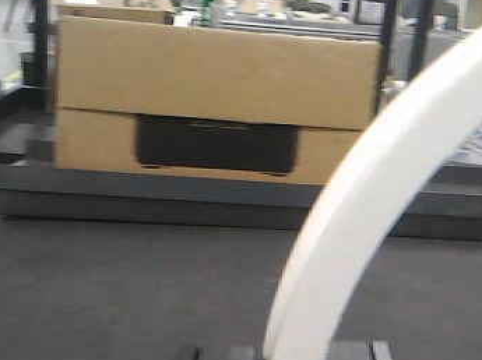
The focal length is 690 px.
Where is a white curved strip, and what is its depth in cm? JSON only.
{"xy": [418, 133], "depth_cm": 9.0}
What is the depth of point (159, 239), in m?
0.985
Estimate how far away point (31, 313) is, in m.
0.770
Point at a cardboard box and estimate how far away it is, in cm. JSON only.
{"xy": [120, 67], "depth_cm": 97.8}
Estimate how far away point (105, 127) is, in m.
1.002
